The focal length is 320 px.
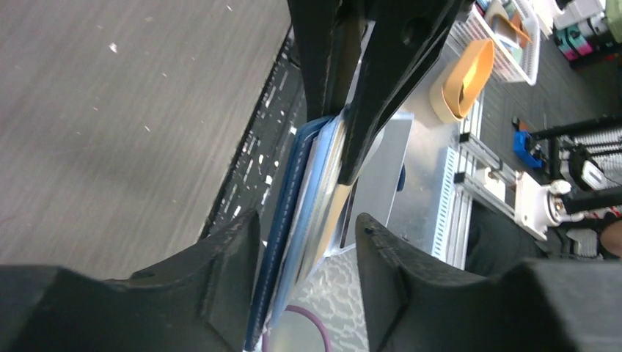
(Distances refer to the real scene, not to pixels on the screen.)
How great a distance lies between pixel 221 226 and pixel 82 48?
0.890 feet

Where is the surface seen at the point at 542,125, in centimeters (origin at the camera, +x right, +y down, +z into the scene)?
(240.2, -54.2, 325.2)

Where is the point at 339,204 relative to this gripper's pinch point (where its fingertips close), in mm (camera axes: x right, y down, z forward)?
(17, -5, 9)

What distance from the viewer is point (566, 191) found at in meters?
0.881

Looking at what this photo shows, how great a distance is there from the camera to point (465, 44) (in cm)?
83.6

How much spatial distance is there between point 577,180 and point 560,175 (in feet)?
0.493

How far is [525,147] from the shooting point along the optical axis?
2874 mm

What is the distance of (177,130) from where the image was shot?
16.51 inches

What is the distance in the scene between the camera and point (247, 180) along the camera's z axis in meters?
0.465

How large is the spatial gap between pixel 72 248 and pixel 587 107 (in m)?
5.560

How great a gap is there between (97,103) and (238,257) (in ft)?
1.217

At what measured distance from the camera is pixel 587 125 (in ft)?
9.101

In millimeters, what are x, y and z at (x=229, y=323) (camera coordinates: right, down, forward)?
(-24, 42, 91)

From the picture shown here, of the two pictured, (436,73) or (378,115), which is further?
(436,73)

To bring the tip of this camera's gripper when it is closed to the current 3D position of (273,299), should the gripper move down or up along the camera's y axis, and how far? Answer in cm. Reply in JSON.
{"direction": "down", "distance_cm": 3.1}

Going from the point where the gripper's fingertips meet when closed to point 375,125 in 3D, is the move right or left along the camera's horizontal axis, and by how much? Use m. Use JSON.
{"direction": "right", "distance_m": 0.027}

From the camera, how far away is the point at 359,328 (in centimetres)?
53.9

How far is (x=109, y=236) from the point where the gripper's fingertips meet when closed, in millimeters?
314

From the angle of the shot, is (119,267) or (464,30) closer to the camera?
(119,267)

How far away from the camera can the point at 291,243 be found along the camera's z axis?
0.385ft

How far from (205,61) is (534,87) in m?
3.842

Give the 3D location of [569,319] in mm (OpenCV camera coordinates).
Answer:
(25, 14, 31)

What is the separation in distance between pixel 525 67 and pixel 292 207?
41.79 inches

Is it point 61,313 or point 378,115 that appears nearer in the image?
point 61,313

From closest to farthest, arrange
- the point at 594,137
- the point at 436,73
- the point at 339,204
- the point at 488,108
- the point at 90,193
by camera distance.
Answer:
1. the point at 339,204
2. the point at 90,193
3. the point at 436,73
4. the point at 488,108
5. the point at 594,137

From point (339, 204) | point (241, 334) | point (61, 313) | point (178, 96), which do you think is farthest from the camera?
point (178, 96)

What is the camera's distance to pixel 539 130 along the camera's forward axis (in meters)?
3.187
